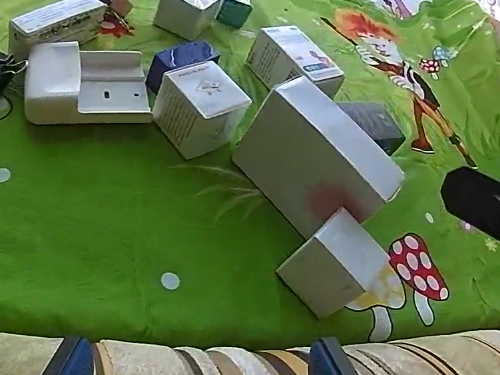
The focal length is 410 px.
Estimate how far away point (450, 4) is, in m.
0.47
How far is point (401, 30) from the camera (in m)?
0.50
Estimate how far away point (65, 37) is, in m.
0.27
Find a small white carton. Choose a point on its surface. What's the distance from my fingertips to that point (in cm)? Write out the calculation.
Where the fingertips would meet: at (197, 339), depth ≈ 13.1 cm
Small white carton: at (200, 104), depth ≈ 22.7 cm
Forward = object depth - fingertip depth = 22.7 - 13.1 = 9.6 cm
Right of the fingertips ≈ 0.1 cm
Down from the fingertips ≈ -10.8 cm
Total distance = √(forward² + right² + down²) = √(9.6² + 0.1² + (-10.8)²) = 14.5 cm
